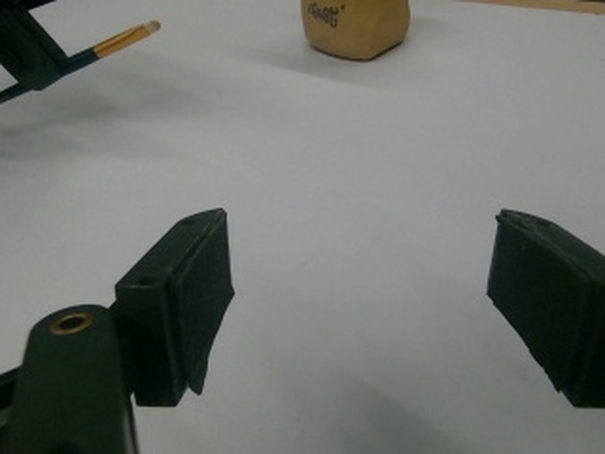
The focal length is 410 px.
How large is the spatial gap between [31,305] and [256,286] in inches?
3.96

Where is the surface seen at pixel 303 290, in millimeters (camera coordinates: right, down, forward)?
(1, 26, 169)

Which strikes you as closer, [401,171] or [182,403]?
[182,403]

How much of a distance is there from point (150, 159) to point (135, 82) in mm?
121

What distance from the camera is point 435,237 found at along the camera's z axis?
0.583 ft

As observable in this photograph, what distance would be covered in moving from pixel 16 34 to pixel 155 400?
257 mm

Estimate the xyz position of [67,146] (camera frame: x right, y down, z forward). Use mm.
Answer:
(-156, -53, 282)

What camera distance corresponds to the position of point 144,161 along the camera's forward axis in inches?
10.04

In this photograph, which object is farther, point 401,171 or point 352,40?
point 352,40

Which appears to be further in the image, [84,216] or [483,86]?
[483,86]

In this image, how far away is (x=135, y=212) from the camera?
0.221 metres

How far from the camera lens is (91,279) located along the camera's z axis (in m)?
0.193

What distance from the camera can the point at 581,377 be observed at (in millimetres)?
72

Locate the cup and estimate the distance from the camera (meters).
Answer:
[356,27], 0.287 meters

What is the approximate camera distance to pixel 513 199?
0.610ft

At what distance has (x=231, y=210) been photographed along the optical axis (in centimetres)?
21.1

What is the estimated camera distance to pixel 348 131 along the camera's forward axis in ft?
0.808

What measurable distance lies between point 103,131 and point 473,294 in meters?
0.259

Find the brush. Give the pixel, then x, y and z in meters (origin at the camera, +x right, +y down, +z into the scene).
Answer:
[121,38], at (-0.104, -0.109, 0.243)
